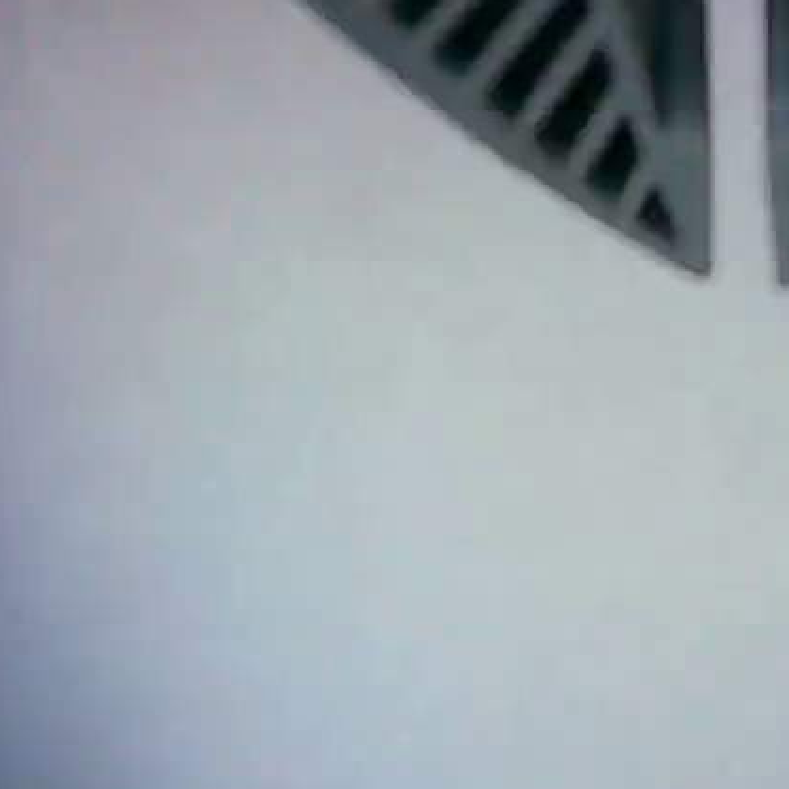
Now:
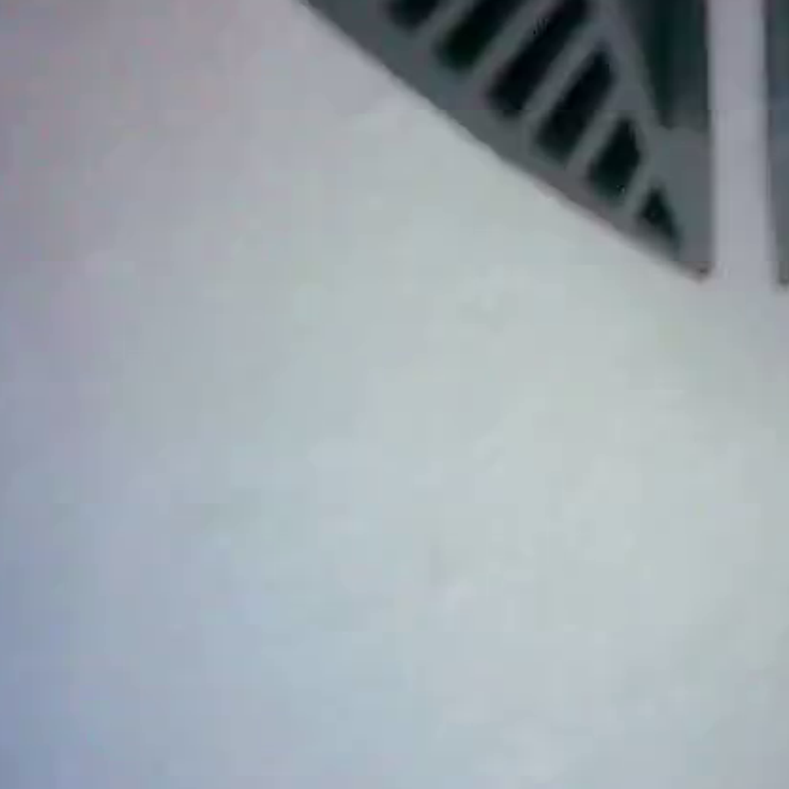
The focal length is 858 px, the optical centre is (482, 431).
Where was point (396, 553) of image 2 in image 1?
[430, 622]
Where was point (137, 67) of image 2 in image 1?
[239, 382]
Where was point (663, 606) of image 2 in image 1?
[565, 623]
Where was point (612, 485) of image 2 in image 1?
[530, 567]
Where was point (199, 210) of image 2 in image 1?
[291, 458]
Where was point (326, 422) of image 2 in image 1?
[381, 561]
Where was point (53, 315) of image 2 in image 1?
[228, 529]
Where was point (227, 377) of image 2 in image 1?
[326, 546]
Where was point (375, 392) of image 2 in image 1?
[403, 540]
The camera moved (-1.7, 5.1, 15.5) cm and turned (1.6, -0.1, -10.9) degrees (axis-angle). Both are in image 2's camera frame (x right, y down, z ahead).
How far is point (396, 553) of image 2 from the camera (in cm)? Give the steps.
Match in image 1: (430, 622)
Lens distortion: small
With the camera's turn undone = (430, 622) rotated by (-1.6, 0.1, 10.9) degrees = (393, 634)
Disparity in y = 634 - 553 = 81 px
Pixels from centre = 634 - 431 = 203 px
Depth = (focal length * move down - pixels from centre * move ahead) / disparity = (858 * 5.1 - 203 * 15.5) / 81 = (4375.8 - 3146.5) / 81 = 1229.3 / 81 = 15.2 cm
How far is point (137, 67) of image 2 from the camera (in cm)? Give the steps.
Match in image 1: (239, 382)
Lens distortion: small
With the camera's turn undone = (239, 382) rotated by (-1.6, 0.1, 10.9) degrees = (252, 361)
Disparity in y = 361 - 67 = 294 px
Pixels from centre = 361 - 431 = -70 px
Depth = (focal length * move down - pixels from centre * move ahead) / disparity = (858 * 5.1 - (-70) * 15.5) / 294 = (4375.8 - (-1085)) / 294 = 5460.8 / 294 = 18.6 cm
